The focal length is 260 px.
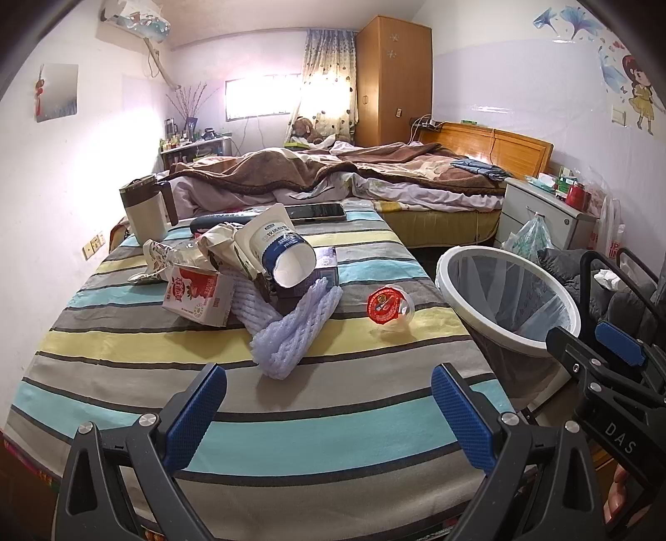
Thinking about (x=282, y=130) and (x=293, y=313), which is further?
(x=282, y=130)

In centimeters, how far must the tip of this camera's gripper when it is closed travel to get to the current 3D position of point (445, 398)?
6.1

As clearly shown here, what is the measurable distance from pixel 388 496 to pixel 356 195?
97.1 centimetres

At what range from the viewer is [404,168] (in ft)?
4.492

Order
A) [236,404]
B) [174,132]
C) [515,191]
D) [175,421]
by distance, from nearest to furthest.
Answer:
[175,421], [236,404], [515,191], [174,132]

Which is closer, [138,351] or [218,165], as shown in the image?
[138,351]

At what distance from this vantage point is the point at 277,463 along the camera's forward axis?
139 millimetres

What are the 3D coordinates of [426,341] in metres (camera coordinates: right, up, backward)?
(0.090, -0.046, -0.228)

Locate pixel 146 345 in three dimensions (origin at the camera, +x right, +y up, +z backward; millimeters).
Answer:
(-196, -57, -217)

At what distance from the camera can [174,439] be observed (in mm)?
61

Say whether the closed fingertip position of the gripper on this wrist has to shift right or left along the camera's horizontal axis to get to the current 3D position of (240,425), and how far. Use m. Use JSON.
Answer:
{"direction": "left", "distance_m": 0.065}

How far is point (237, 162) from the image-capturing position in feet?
3.672

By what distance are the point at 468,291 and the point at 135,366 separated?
498 mm

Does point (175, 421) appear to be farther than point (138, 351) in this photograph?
No

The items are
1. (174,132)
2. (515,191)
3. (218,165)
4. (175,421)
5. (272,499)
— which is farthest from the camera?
(174,132)

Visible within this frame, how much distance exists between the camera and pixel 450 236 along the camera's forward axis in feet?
3.219

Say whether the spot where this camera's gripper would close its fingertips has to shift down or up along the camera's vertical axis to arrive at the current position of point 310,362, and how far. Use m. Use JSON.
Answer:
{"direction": "down", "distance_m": 0.025}

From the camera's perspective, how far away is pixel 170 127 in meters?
1.930

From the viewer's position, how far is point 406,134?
6.488ft

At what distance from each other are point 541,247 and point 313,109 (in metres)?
2.654

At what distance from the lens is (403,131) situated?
1962mm

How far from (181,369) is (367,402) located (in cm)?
16.6

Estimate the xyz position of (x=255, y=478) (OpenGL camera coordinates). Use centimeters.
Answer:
(-4.9, -12.1, -12.9)

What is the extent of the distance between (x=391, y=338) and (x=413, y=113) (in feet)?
8.105

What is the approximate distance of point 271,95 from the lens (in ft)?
7.069

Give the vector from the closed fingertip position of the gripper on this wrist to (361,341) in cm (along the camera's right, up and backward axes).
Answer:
(2.9, -1.0, -10.2)

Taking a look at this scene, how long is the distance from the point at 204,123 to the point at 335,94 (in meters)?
1.504
